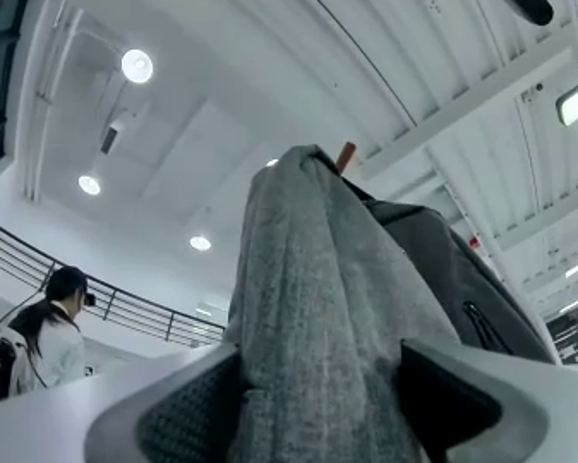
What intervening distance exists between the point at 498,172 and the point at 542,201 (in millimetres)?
905

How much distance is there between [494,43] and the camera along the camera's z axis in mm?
1049

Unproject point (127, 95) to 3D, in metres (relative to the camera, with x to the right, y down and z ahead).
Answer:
(-2.303, -1.877, 3.138)

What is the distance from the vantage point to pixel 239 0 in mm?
1015

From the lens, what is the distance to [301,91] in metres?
1.391

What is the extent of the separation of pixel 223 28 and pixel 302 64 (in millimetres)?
458

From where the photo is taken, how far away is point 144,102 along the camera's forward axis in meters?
3.233

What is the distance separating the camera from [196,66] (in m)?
1.153

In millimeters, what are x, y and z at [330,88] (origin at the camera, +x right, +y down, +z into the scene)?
(225, -838, 1376)

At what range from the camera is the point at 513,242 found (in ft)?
7.336

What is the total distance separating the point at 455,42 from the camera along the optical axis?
1.094m

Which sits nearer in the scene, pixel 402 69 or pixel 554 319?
pixel 402 69

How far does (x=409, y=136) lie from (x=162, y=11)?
1580 mm

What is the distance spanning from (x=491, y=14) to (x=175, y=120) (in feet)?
11.868

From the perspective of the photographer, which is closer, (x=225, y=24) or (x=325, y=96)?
(x=225, y=24)

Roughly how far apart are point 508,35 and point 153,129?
13.549 ft

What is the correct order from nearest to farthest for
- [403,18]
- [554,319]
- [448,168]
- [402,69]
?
[403,18] < [402,69] < [448,168] < [554,319]

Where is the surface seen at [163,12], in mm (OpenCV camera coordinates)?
(-628, -1028, 965)

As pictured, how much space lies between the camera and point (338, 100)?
1.431 m

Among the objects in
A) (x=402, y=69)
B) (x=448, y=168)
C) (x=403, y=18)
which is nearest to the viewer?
(x=403, y=18)

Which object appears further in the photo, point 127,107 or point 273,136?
point 127,107

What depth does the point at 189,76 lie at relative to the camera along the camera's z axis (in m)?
1.199

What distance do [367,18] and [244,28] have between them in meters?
0.640
